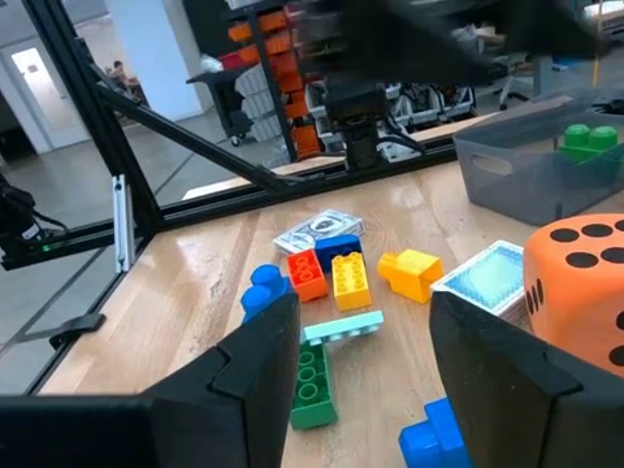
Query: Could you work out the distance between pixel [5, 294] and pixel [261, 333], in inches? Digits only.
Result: 132.9
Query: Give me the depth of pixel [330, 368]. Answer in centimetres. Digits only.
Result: 32.9
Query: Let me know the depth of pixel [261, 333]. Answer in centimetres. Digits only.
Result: 8.0
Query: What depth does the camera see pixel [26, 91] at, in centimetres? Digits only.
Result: 488.7
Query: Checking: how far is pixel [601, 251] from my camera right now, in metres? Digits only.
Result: 0.241
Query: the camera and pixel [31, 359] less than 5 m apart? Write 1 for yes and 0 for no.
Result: 1
